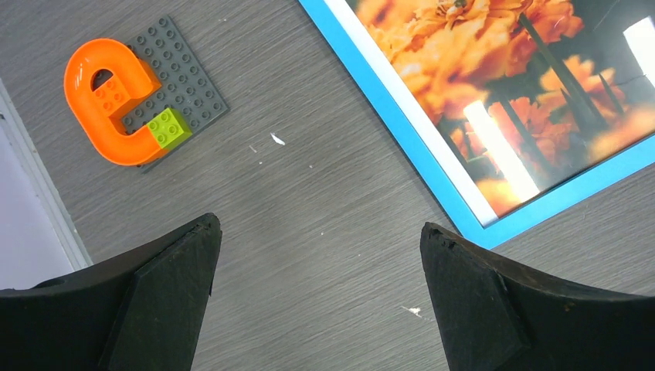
- nearer the camera, the spot at pixel (132, 221) or the spot at pixel (483, 355): the spot at pixel (483, 355)
- depth reading for the small grey studded plate at (189, 86): 0.364 meters
- the orange C-shaped toy at (108, 101) observed depth: 0.354 meters
- farther of the spot at pixel (553, 247) and the spot at pixel (82, 188): the spot at pixel (82, 188)
